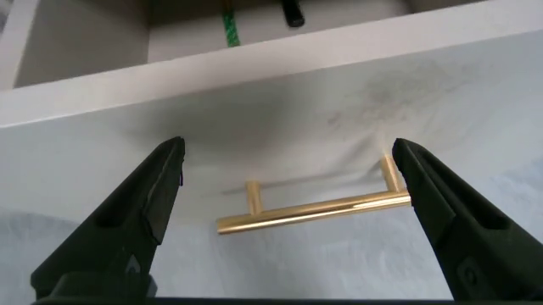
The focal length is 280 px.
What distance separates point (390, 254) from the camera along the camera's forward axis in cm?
58.6

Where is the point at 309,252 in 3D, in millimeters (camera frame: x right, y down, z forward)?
(88, 223, 613)

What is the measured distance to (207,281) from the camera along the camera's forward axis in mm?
628

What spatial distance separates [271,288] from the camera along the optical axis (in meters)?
0.600

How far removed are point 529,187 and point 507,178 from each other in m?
0.044

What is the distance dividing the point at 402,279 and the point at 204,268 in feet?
1.410

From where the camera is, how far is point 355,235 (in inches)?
24.06

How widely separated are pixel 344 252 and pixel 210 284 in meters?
0.305

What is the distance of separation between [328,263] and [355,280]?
2.43 inches

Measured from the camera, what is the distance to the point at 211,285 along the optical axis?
62.3 centimetres

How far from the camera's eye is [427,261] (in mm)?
570

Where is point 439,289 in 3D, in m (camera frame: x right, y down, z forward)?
(0.336, 0.273, 0.545)

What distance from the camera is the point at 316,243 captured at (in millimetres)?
618

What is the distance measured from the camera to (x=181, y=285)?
632 millimetres

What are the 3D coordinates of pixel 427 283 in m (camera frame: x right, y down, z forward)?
(0.319, 0.266, 0.557)

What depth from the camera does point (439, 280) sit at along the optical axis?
0.550 metres

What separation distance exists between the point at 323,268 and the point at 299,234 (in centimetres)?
8.8

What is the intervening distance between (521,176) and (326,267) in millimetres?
478
